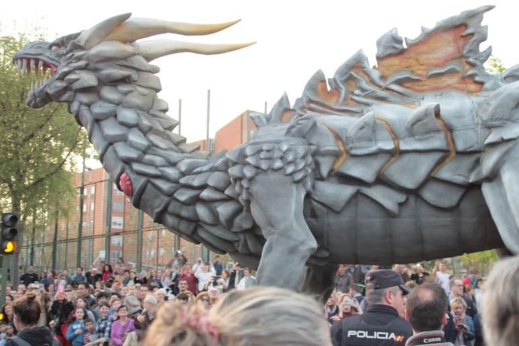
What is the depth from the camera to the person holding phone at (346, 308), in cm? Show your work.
Opposite edges: (332, 318), (360, 308)
Actual span across the view: about 29.4 cm
Span in pixels = sqrt((360 - 332)^2 + (318 - 308)^2) = 30 px
Focal length: about 720 px
Distance = focal length * actual span / span in pixels = 720 * 29.4 / 30 = 705.6 cm
